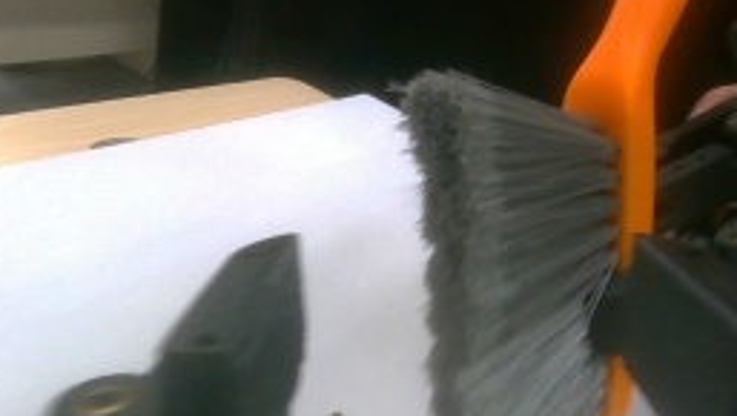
Operator: Judging by depth only, is point (38,210) nearer to the viewer than point (10,53)? Reply YES or NO.
Robot: YES.
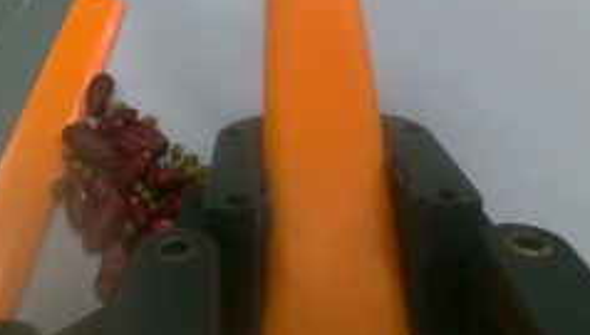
Operator: Judging by depth only, is point (110,251) nearer to the viewer than point (559,177)? Reply YES or NO.
Robot: YES.
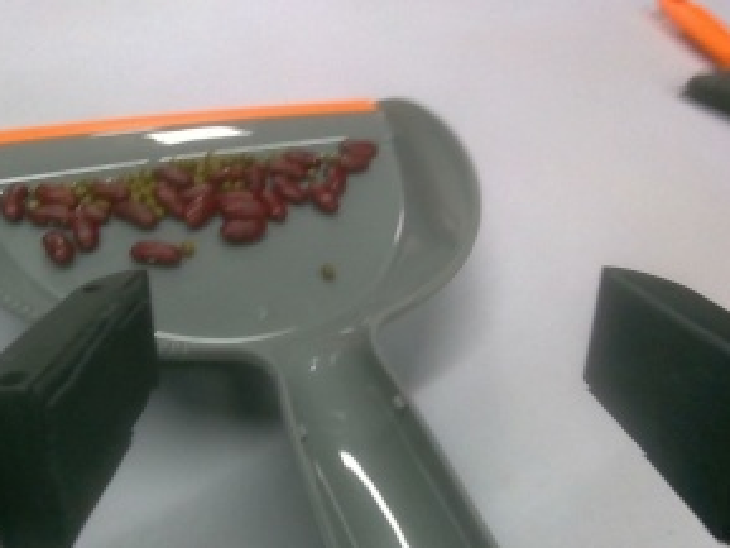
Operator: Judging by depth only, is point (420,402) nearer to the viewer than point (647,122)? Reply YES or NO.
Robot: YES.
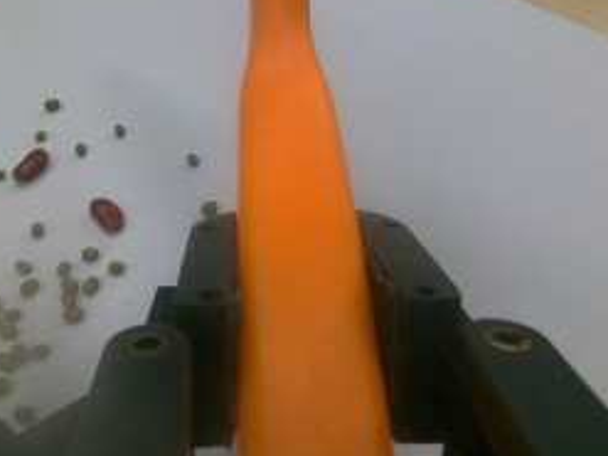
Operator: Judging by depth only, is point (461,33) nearer to the viewer than point (18,77)? Reply YES or NO.
Robot: NO.
